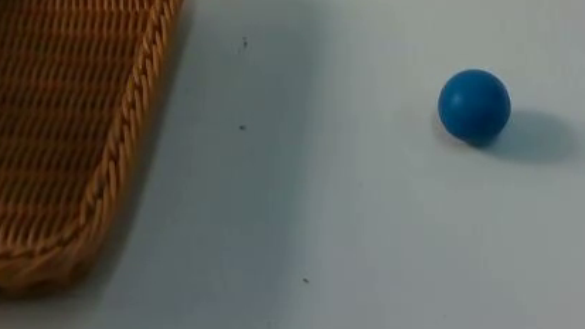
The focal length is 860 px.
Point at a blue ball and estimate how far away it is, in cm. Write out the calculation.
Location: (473, 102)
Edges: (449, 80), (499, 130)
Size in the image = sqrt((499 - 449)^2 + (130 - 80)^2) = 71 px
Real size: about 4.0 cm
Distance from the camera = focal length * real size / size in the image = 860 * 4.0 / 71 = 48.5 cm
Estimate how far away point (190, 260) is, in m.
0.452
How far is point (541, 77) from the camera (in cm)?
54.1
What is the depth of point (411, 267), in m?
0.451
